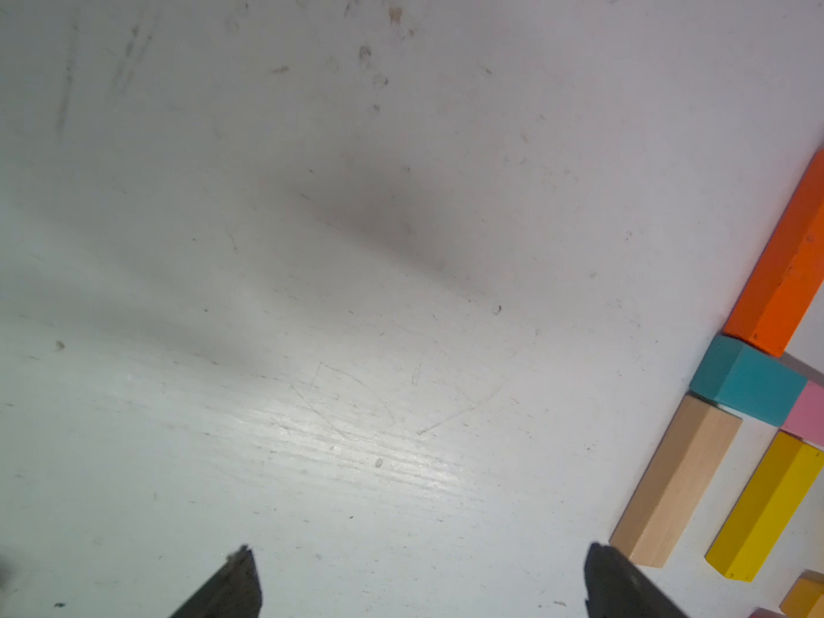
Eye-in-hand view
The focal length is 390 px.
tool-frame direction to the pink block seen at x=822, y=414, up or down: down
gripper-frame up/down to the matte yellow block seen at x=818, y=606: 0.211m down
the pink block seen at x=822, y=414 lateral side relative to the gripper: right
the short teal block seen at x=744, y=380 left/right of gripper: right
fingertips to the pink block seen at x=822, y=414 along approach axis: 0.121m
